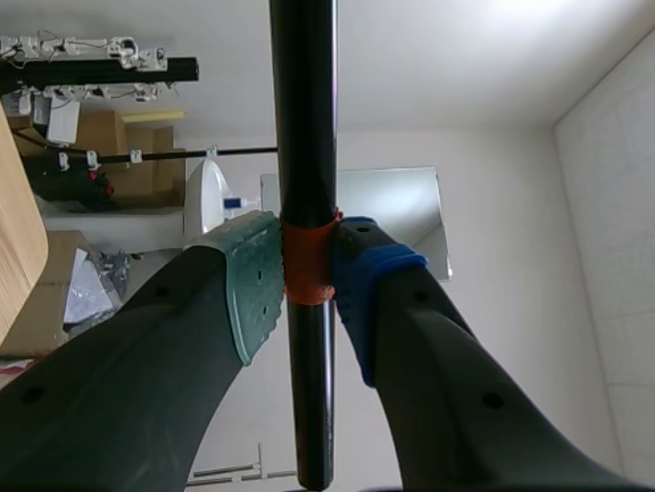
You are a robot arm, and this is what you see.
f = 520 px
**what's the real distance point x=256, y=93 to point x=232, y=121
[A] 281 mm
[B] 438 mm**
[A] 281 mm

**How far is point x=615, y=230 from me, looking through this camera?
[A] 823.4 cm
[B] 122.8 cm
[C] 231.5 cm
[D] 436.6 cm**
[C] 231.5 cm

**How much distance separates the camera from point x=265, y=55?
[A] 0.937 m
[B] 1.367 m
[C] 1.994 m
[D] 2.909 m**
[C] 1.994 m

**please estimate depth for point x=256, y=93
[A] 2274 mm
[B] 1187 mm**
[A] 2274 mm

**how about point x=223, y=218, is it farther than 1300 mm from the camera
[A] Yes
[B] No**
[A] Yes

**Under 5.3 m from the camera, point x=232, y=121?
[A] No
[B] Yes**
[B] Yes

